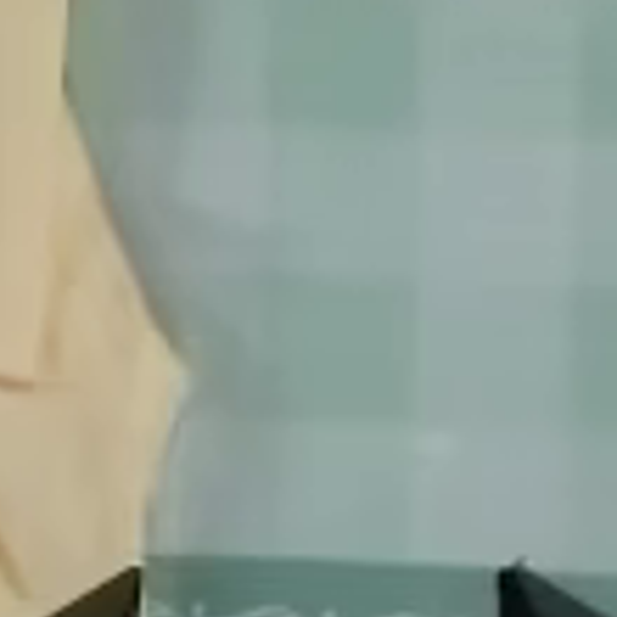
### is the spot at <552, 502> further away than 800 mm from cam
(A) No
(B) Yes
A

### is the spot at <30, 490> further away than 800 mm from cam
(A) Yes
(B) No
B

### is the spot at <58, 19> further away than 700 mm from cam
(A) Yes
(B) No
B

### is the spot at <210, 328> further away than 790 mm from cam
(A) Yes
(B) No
B

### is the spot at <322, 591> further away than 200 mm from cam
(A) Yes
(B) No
A

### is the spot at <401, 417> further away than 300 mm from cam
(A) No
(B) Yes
B

